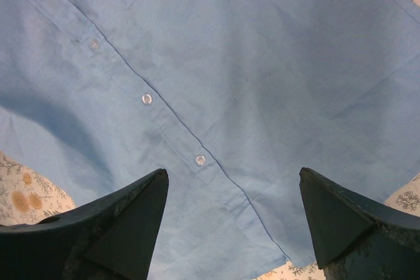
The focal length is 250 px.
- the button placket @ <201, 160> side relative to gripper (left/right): Left
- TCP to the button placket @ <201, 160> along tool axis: 8 cm
